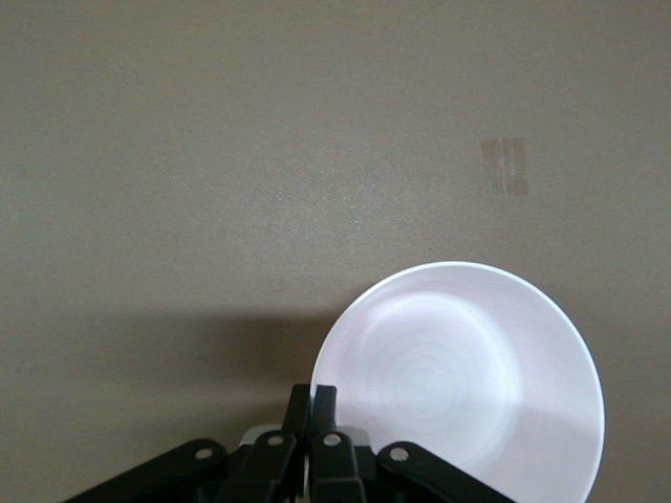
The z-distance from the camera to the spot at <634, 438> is 20.1cm.
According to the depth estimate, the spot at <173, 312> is 19.0cm from the camera.
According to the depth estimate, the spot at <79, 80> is 19.0cm from the camera.
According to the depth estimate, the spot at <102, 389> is 18.8cm from the camera.
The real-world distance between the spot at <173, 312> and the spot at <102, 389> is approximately 4.8cm.
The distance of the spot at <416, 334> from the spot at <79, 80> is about 20.0cm.
